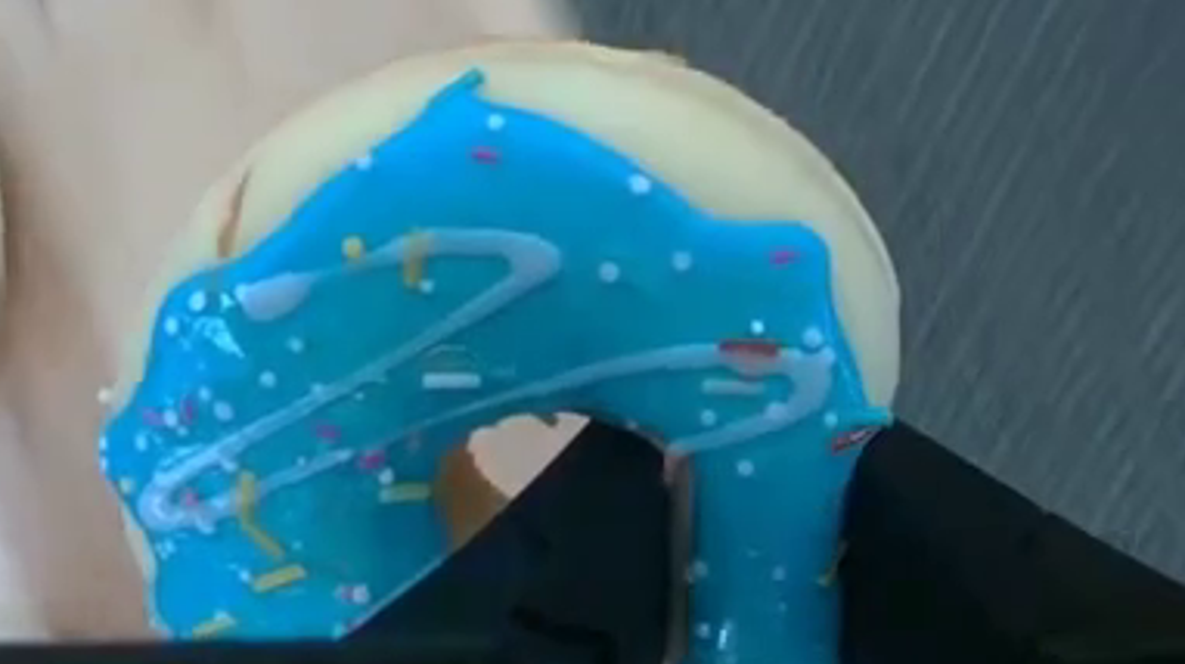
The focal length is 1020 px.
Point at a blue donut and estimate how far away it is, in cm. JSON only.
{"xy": [500, 386], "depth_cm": 8.7}
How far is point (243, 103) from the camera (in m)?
0.204
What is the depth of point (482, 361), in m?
0.086
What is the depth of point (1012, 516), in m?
0.075
